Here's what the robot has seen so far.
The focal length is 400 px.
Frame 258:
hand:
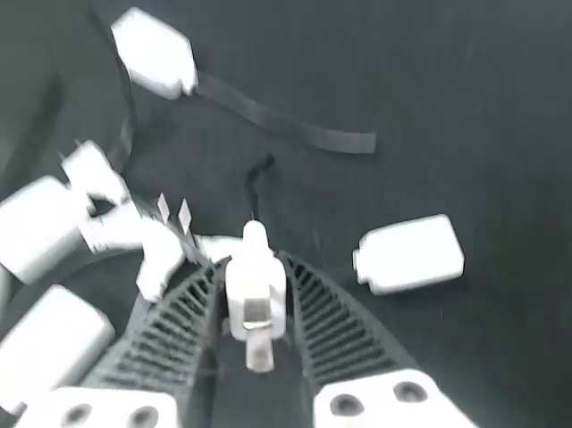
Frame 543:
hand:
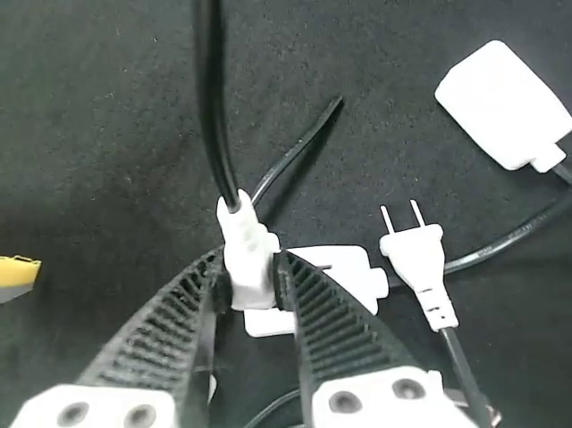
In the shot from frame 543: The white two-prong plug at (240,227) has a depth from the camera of 12 centimetres.
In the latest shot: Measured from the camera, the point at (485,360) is 15 centimetres away.
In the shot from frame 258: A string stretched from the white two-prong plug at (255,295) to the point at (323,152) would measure 16 centimetres.
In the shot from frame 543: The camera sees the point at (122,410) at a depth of 7 centimetres.
